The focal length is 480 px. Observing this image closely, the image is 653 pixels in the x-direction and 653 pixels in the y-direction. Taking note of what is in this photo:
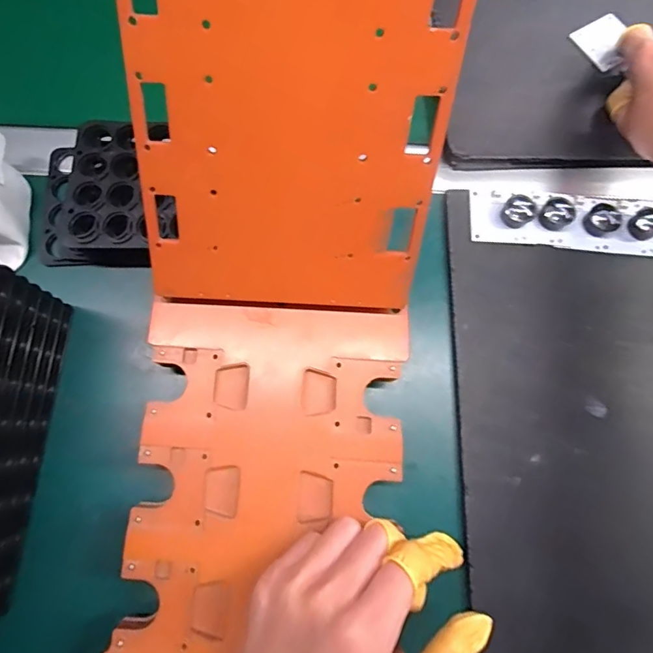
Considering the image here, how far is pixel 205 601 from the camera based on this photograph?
0.931 feet

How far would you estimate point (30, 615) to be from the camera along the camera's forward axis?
0.985ft

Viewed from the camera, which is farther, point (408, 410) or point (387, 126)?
point (408, 410)

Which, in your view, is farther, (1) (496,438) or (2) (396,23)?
(1) (496,438)

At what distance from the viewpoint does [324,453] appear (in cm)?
30.4

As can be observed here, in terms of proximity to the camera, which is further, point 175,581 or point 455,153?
point 455,153

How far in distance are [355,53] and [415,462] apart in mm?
256

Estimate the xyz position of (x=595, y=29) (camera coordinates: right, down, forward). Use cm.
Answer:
(23.0, -25.9, 40.5)

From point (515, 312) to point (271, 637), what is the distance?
258 millimetres

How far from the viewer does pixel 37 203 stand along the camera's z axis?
0.341m

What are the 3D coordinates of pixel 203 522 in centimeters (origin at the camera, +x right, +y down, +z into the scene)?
(-7.4, 11.3, 29.1)

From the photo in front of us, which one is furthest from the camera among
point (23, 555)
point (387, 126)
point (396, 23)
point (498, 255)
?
point (498, 255)

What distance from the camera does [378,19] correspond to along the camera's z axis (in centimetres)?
20.3

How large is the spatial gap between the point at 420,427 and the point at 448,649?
0.124m

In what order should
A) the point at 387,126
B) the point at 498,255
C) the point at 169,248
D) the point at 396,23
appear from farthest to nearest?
1. the point at 498,255
2. the point at 169,248
3. the point at 387,126
4. the point at 396,23

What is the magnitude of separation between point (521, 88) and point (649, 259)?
173mm

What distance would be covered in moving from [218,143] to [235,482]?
19.8 cm

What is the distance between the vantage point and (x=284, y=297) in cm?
30.0

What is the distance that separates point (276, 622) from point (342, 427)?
105 mm

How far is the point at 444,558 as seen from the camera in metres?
0.269

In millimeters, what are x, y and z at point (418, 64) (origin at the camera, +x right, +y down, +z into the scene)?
(43, -125, 216)

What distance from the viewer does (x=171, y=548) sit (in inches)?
11.26

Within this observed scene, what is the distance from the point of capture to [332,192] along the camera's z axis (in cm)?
25.7
